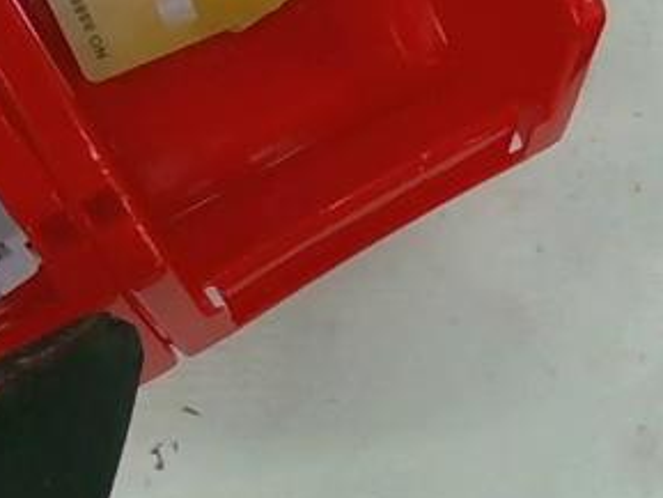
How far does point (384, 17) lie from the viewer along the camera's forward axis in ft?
0.931

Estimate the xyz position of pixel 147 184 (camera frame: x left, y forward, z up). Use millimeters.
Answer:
(48, 276, 18)

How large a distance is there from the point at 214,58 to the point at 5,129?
9.1 centimetres

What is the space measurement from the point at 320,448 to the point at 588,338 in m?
0.098

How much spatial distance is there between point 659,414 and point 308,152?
16.8 cm

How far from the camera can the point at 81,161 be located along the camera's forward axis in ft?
0.642

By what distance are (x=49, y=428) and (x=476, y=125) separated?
0.159 meters

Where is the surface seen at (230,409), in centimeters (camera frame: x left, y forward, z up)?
(2.9, 30.6, -4.8)

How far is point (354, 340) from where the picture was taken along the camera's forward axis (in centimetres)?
31.1

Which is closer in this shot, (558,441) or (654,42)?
(654,42)

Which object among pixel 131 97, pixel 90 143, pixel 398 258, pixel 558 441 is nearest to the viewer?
pixel 90 143

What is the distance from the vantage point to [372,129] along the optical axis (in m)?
0.278

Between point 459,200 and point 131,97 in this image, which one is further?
point 459,200

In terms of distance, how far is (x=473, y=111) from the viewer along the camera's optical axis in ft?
0.855

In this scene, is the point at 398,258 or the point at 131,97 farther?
the point at 398,258

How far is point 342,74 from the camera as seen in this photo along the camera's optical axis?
284mm

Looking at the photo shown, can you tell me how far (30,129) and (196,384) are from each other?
126 millimetres

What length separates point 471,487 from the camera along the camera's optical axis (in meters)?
0.337

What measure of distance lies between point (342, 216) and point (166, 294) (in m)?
0.053

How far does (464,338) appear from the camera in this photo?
0.321m

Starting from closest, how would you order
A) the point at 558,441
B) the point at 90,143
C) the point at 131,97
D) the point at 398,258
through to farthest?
the point at 90,143 → the point at 131,97 → the point at 398,258 → the point at 558,441

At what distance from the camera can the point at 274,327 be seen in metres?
0.302

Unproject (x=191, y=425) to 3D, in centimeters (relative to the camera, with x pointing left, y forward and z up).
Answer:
(4.0, 30.4, -5.2)
